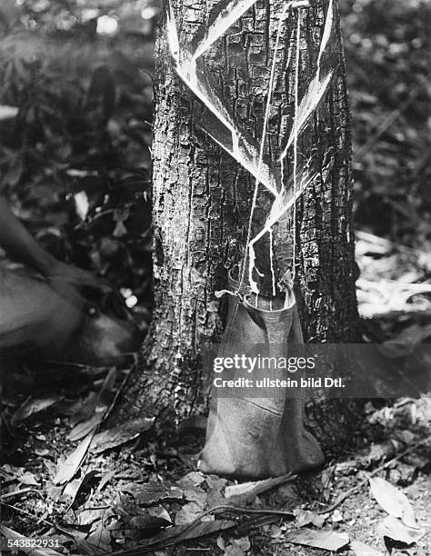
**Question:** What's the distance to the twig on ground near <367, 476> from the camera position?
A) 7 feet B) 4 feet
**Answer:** A

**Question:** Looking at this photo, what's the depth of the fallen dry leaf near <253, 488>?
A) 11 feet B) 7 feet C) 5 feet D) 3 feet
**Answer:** B

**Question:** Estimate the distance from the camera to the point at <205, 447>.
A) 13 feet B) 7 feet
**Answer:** B

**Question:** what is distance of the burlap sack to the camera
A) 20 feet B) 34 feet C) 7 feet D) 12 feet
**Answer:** C

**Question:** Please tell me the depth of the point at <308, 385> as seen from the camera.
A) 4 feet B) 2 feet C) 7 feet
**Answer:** C

